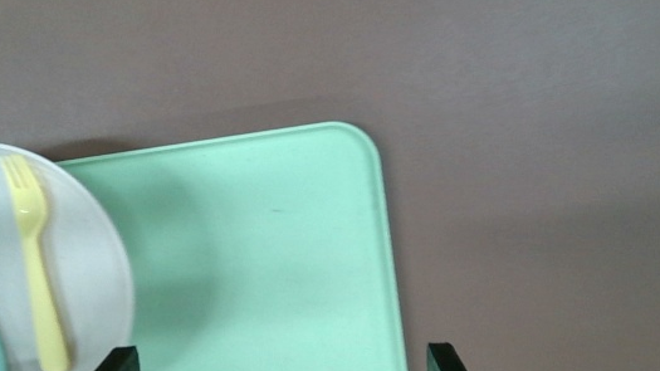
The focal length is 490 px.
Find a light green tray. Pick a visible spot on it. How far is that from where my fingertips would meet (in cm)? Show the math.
Where the fingertips would meet: at (284, 354), depth: about 16.4 cm
Light green tray: at (255, 234), depth: about 37.9 cm
Forward = object depth - fingertip depth = 37.9 - 16.4 = 21.5 cm
Right of the fingertips: about -3.6 cm
Down from the fingertips: about -1.5 cm
Straight-line distance = sqrt(forward^2 + right^2 + down^2) = sqrt(21.5^2 + (-3.6)^2 + (-1.5)^2) = 21.9 cm
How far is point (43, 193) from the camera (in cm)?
36.9
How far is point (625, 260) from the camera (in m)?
0.368
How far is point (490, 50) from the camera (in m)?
0.357
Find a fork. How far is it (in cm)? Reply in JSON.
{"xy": [29, 200], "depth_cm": 36.9}
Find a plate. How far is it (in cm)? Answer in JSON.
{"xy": [82, 247], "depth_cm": 38.7}
